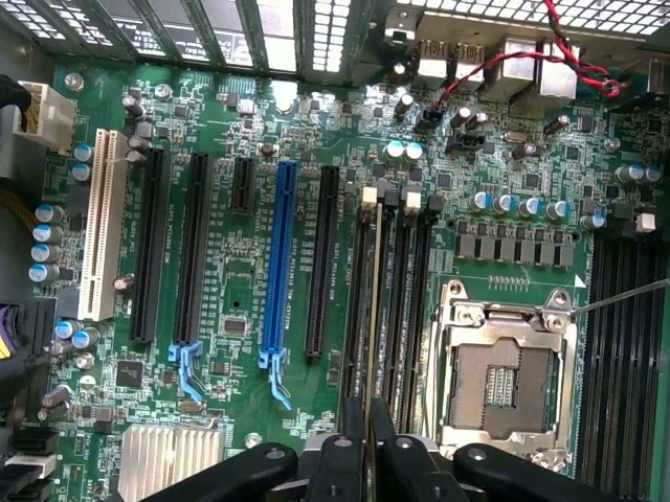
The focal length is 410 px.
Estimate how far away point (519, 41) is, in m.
0.183
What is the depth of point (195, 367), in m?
0.200
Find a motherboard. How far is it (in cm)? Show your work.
Position in the image: (273, 250)
Opposite edges: (33, 277), (586, 321)
Size in the image = sqrt((586 - 33)**2 + (321 - 277)**2) = 555 px
Real size ~ 27.2 cm
Depth = focal length * real size / size in the image = 410 * 27.2 / 555 = 20.1 cm
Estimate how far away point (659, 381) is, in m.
0.215
